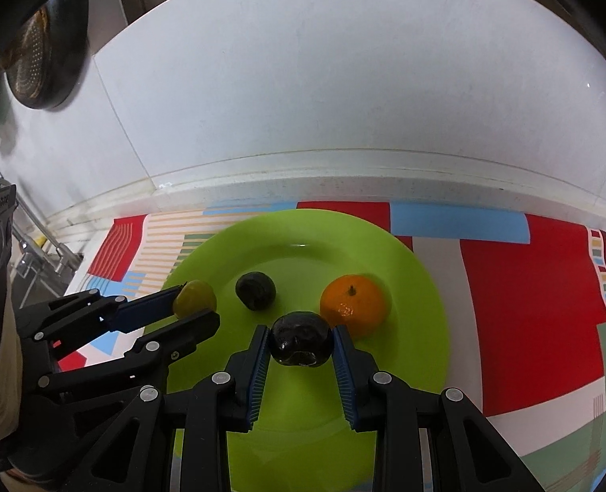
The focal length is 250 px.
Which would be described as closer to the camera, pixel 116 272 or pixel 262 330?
pixel 262 330

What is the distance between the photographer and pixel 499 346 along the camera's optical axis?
4.89 inches

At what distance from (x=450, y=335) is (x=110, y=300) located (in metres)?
0.226

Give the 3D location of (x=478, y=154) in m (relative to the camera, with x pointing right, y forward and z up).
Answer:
(0.162, 0.174, 0.089)

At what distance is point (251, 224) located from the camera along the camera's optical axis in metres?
0.218

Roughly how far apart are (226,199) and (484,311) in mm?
263

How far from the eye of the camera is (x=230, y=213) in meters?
0.247

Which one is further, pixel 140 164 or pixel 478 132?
pixel 140 164

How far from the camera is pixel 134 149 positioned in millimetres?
226

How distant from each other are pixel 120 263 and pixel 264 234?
20.5cm

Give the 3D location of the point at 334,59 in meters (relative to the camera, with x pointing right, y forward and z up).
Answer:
(0.024, 0.145, 0.142)

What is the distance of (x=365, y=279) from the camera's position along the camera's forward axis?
141 millimetres

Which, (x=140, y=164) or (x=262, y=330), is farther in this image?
(x=140, y=164)

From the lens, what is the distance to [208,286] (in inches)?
5.88

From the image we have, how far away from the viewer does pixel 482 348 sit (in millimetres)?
128

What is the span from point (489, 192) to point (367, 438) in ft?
0.751

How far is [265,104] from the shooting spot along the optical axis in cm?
18.3

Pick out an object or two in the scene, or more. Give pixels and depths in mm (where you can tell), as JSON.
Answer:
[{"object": "dark round fruit", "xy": [300, 344], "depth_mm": 103}, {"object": "dark strainer", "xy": [38, 71]}, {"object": "mat", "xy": [536, 294]}, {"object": "yellow-green fruit", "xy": [193, 297], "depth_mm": 139}, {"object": "lime green plate", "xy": [413, 374], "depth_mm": 118}, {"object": "small dark fruit", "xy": [256, 291], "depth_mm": 162}]
